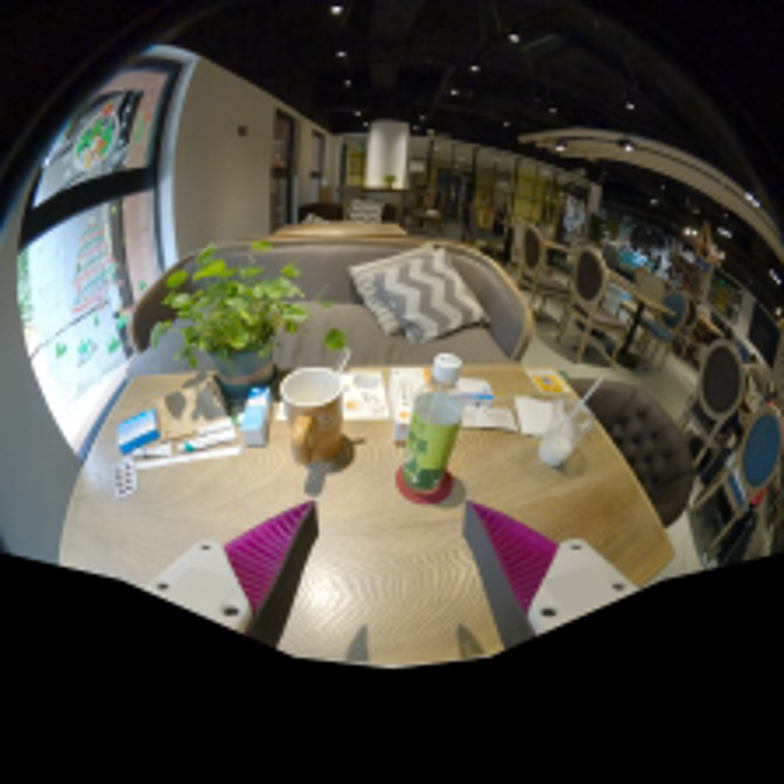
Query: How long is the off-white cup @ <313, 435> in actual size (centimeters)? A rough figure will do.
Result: 15
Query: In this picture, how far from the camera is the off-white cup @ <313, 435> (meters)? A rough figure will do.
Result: 0.42
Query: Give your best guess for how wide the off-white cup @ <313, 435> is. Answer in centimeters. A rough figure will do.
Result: 7
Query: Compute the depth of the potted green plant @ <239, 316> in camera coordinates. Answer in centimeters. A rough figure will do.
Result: 45
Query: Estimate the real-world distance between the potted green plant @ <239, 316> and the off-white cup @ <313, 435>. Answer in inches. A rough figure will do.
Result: 9
